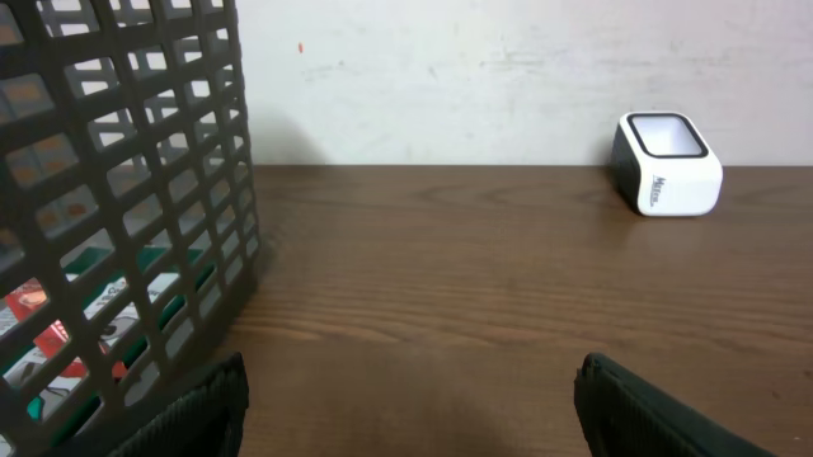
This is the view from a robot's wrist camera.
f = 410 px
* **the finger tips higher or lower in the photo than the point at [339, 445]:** higher
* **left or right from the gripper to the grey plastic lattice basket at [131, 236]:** left
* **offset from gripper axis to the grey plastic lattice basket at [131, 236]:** 13.8 cm left, then 2.1 cm down
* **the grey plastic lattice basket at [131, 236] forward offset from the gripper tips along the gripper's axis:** 11.1 cm
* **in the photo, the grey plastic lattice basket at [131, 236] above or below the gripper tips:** above
